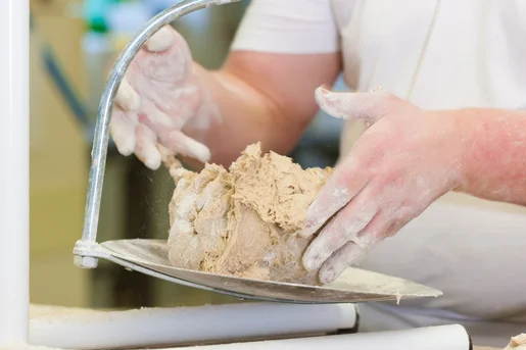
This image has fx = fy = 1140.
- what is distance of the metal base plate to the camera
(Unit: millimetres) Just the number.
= 1076
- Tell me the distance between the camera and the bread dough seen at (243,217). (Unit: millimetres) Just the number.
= 1129
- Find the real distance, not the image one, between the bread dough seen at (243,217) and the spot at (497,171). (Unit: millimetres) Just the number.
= 262
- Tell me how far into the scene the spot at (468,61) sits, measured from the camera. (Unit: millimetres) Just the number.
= 1408
